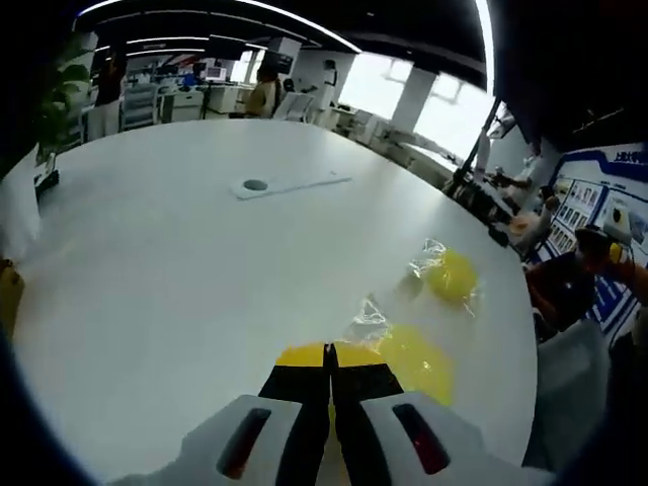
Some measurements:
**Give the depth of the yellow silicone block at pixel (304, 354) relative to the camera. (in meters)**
That's 0.089 meters.

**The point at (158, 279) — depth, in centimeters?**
15.3 centimeters, roughly.

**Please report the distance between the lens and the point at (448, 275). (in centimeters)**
It's roughly 25.2 centimeters from the lens.

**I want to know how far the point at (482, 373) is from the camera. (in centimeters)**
The depth is 17.6 centimeters.

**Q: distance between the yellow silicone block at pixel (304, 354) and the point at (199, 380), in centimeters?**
I get 9.5 centimeters.

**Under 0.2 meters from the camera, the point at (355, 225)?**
No.

